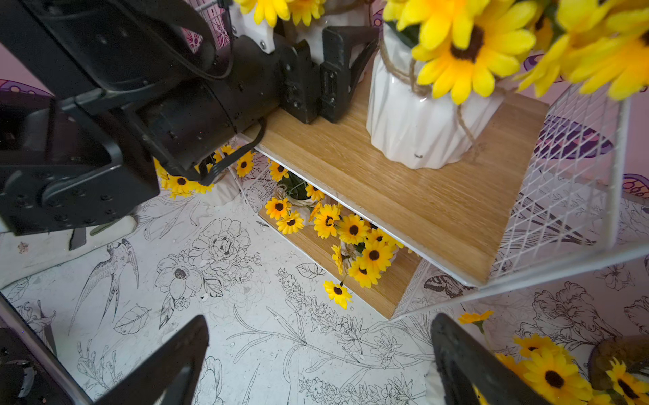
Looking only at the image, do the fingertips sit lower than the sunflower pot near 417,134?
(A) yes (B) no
(A)
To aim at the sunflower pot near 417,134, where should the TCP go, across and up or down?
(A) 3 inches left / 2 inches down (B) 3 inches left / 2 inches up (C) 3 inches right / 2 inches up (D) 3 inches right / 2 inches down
(C)
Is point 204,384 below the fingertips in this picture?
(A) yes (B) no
(A)
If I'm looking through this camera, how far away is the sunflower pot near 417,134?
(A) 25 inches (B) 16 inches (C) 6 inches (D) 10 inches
(C)
